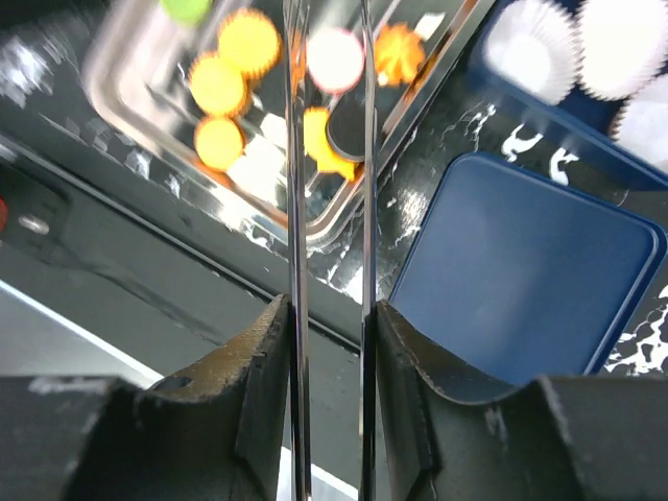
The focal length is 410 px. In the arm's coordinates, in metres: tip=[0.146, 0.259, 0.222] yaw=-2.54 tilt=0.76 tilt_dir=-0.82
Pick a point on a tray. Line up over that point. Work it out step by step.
Tray: at (576, 124)
Going straight down, the gripper lands at: (370, 249)
Gap right in the picture ≈ 0.141 m
Gap up in the picture ≈ 0.090 m
Picture right, in the arm's axes = (cos(yaw), sin(yaw)) = (cos(-2.54), sin(-2.54)) = (-0.824, -0.566)
Picture up, in the arm's axes = (-sin(yaw), cos(yaw)) = (0.566, -0.824)
Move = gap right · picture right + gap up · picture up = 0.141 · (-0.824, -0.566) + 0.090 · (0.566, -0.824) = (-0.065, -0.154) m
Goal = tip + move = (0.146, 0.259) + (-0.065, -0.154) = (0.081, 0.105) m
Length of the move = √((-0.065)² + (-0.154)²) = 0.167 m
Lined up before moving (within 0.02 m)? 0.167 ≥ 0.02, so no
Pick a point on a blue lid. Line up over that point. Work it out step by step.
Blue lid: at (527, 273)
Going straight down, the gripper lands at: (370, 249)
Gap right in the picture ≈ 0.133 m
Gap up in the picture ≈ -0.021 m
Picture right, in the arm's axes = (cos(yaw), sin(yaw)) = (cos(-2.54), sin(-2.54)) = (-0.824, -0.566)
Picture up, in the arm's axes = (-sin(yaw), cos(yaw)) = (0.566, -0.824)
Move = gap right · picture right + gap up · picture up = 0.133 · (-0.824, -0.566) + (-0.021) · (0.566, -0.824) = (-0.121, -0.058) m
Goal = tip + move = (0.146, 0.259) + (-0.121, -0.058) = (0.025, 0.201) m
Length of the move = √((-0.121)² + (-0.058)²) = 0.134 m
Lined up before moving (within 0.02 m)? 0.134 ≥ 0.02, so no
